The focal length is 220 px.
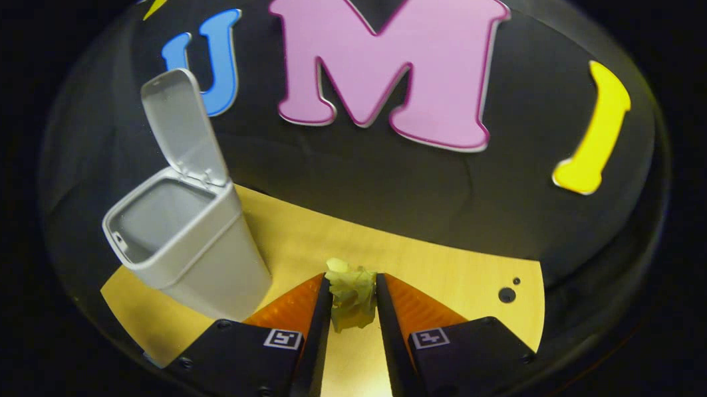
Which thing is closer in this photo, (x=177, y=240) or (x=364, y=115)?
(x=177, y=240)

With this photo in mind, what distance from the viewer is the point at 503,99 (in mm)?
224

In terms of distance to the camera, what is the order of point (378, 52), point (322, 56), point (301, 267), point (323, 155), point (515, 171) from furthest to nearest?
point (301, 267) → point (323, 155) → point (515, 171) → point (322, 56) → point (378, 52)

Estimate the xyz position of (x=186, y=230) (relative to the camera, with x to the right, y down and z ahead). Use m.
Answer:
(-0.190, 0.045, 0.184)

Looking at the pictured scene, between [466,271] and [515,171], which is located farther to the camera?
[466,271]

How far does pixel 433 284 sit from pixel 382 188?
0.278 m

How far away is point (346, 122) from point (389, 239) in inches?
13.64

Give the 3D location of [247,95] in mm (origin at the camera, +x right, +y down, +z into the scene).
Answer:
(-219, -241, 350)

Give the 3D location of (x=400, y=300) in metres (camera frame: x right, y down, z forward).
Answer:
(0.027, 0.066, 0.105)

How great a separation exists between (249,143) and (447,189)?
0.456 meters

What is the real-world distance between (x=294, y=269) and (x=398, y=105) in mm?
434

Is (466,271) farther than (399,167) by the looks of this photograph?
Yes

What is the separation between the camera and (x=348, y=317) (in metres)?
0.133

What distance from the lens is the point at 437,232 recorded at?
0.471 metres

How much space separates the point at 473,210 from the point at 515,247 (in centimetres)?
21.4

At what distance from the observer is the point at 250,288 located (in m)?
0.337

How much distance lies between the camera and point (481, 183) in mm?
338

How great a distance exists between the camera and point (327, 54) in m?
0.255

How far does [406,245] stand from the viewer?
0.516m

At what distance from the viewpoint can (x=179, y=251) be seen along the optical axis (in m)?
0.175

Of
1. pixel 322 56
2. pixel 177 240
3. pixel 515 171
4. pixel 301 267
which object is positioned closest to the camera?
pixel 177 240

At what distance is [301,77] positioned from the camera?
29.6 cm

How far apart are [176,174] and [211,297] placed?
0.793 ft
